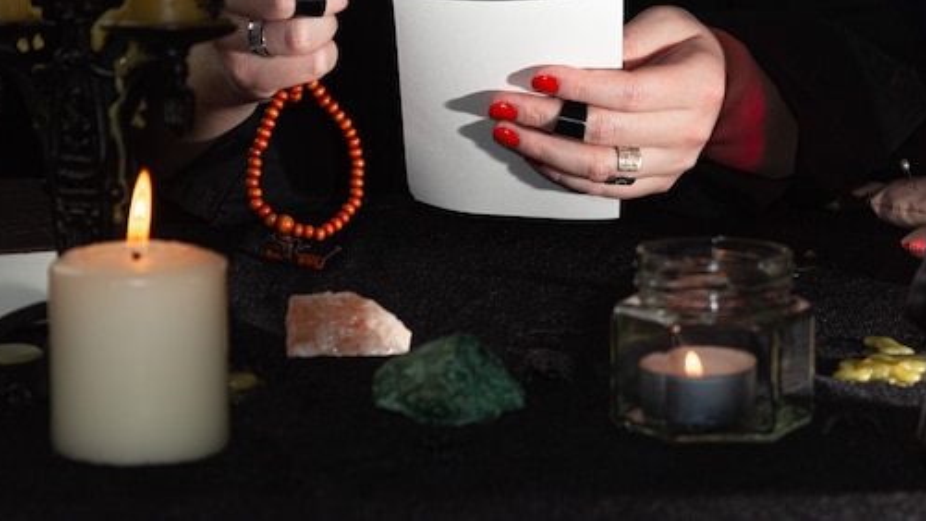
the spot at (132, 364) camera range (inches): 36.7
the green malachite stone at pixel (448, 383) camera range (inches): 38.8
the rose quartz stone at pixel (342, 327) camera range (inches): 43.2
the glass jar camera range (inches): 38.9
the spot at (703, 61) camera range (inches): 54.1
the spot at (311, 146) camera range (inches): 59.8
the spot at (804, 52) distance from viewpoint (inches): 57.1
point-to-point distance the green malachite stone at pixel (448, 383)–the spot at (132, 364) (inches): 5.2
